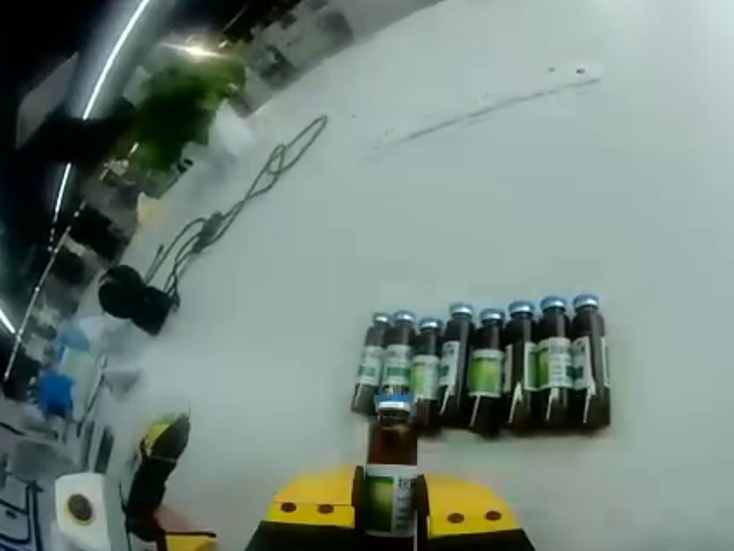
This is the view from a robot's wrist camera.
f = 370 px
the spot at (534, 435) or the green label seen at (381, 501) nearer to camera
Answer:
The green label seen at (381, 501)
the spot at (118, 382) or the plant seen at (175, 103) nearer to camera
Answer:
The spot at (118, 382)
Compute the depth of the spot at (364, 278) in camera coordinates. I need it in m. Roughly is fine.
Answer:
0.30 metres
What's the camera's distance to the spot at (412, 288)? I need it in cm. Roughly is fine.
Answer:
26 centimetres
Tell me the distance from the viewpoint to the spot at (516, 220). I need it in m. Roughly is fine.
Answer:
0.23 metres
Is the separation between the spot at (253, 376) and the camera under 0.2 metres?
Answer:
No
